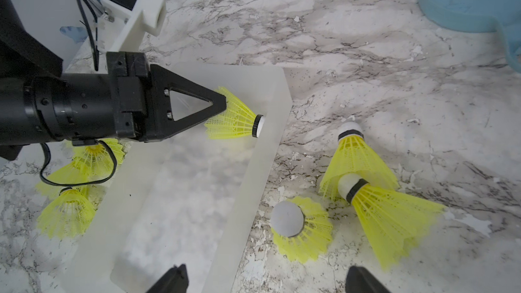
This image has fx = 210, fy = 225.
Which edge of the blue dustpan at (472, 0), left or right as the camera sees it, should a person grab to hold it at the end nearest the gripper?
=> Left
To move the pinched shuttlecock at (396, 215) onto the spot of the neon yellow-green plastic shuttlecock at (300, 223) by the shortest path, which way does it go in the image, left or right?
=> Left
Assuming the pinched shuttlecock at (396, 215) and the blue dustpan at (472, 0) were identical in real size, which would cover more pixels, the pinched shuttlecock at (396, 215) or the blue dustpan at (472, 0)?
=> The pinched shuttlecock
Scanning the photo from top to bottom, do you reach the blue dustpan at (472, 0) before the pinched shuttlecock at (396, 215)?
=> Yes
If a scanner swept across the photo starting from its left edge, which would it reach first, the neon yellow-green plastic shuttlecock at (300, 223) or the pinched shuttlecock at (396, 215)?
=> The neon yellow-green plastic shuttlecock
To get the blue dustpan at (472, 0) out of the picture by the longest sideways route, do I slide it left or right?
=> Left
